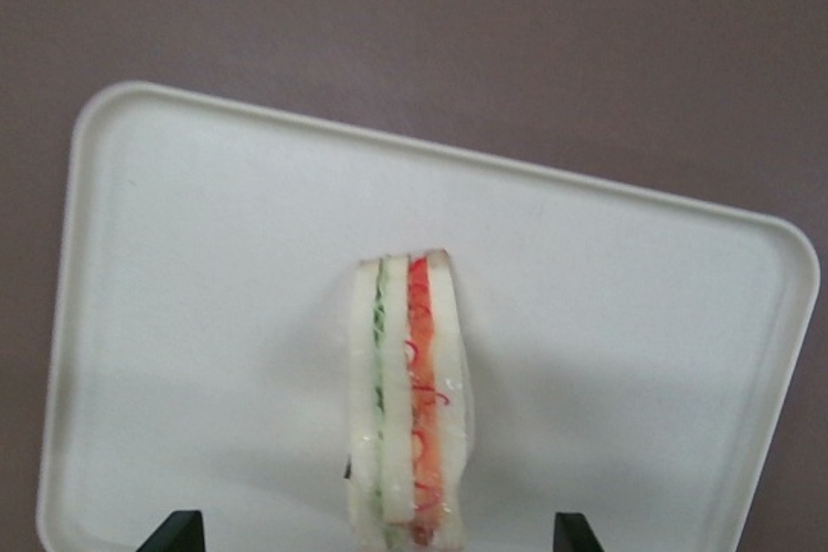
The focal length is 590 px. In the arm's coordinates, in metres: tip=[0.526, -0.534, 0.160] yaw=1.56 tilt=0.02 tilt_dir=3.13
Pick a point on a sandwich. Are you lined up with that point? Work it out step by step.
Sandwich: at (410, 415)
Spot straight below the gripper: (398, 423)
Offset right in the picture ≈ 0.006 m
Offset up in the picture ≈ 0.003 m
Picture right, in the arm's axes = (cos(yaw), sin(yaw)) = (cos(1.56), sin(1.56)) = (0.011, 1.000)
Picture up, in the arm's axes = (-sin(yaw), cos(yaw)) = (-1.000, 0.011)
Move = offset right · picture right + offset up · picture up = 0.006 · (0.011, 1.000) + 0.003 · (-1.000, 0.011) = (-0.003, 0.006) m
Target = tip + move = (0.526, -0.534) + (-0.003, 0.006) = (0.523, -0.528) m
Distance to move = √((-0.003)² + 0.006²) = 0.007 m
Lined up (within 0.02 m)? 0.007 < 0.02, so yes
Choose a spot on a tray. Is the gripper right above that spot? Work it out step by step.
Tray: at (180, 292)
Spot straight below the gripper: (398, 423)
Offset right in the picture ≈ -0.115 m
Offset up in the picture ≈ 0.052 m
Picture right, in the arm's axes = (cos(yaw), sin(yaw)) = (cos(1.56), sin(1.56)) = (0.011, 1.000)
Picture up, in the arm's axes = (-sin(yaw), cos(yaw)) = (-1.000, 0.011)
Move = offset right · picture right + offset up · picture up = -0.115 · (0.011, 1.000) + 0.052 · (-1.000, 0.011) = (-0.053, -0.114) m
Target = tip + move = (0.526, -0.534) + (-0.053, -0.114) = (0.473, -0.648) m
Distance to move = √((-0.053)² + (-0.114)²) = 0.126 m
Lined up (within 0.02 m)? 0.126 ≥ 0.02, so no
